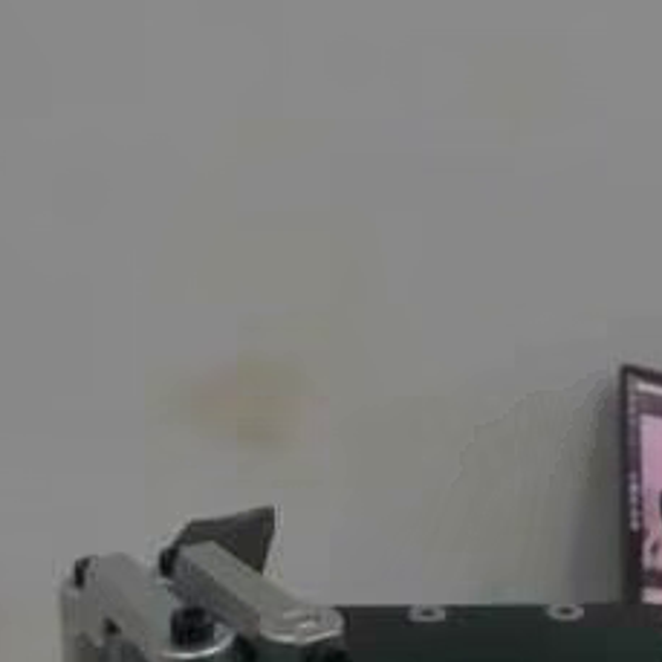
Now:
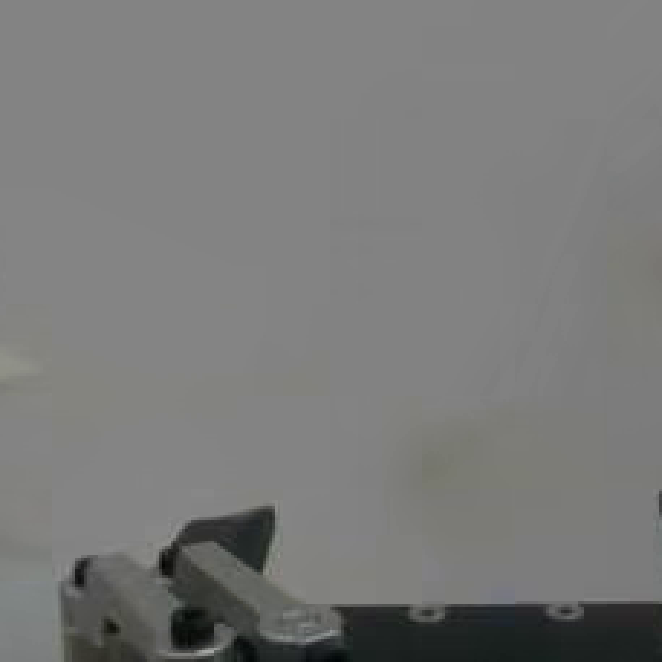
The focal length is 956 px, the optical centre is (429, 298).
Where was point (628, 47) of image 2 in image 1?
[157, 173]
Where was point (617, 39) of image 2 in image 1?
[145, 164]
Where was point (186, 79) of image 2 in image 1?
out of view
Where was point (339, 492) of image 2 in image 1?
out of view
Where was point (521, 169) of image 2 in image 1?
[38, 303]
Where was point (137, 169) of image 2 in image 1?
out of view
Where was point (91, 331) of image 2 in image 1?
out of view
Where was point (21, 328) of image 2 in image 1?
out of view
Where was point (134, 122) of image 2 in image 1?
out of view
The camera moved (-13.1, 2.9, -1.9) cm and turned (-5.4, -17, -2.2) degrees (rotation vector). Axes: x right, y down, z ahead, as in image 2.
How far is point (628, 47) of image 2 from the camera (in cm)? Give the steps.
Match in image 1: (157, 173)
Lens distortion: small
Corrected for the turn = (157, 173) rotated by (5.4, 17, 2.2) degrees = (452, 81)
Disparity in x = 452 - 628 = -176 px
Pixels from centre = 452 - 429 = 23 px
Depth = (focal length × move right - pixels from centre × move ahead) / disparity = (956 × (-13.1) - 23 × (-1.9)) / (-176) = (-12523.6 - (-43.7)) / (-176) = -12479.9 / (-176) = 70.9 cm
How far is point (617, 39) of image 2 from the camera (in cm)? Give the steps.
Match in image 1: (145, 164)
Lens distortion: small
Corrected for the turn = (145, 164) rotated by (5.4, 17, 2.2) degrees = (441, 72)
Disparity in x = 441 - 617 = -176 px
Pixels from centre = 441 - 429 = 12 px
Depth = (focal length × move right - pixels from centre × move ahead) / disparity = (956 × (-13.1) - 12 × (-1.9)) / (-176) = (-12523.6 - (-22.8)) / (-176) = -12500.8 / (-176) = 71.0 cm
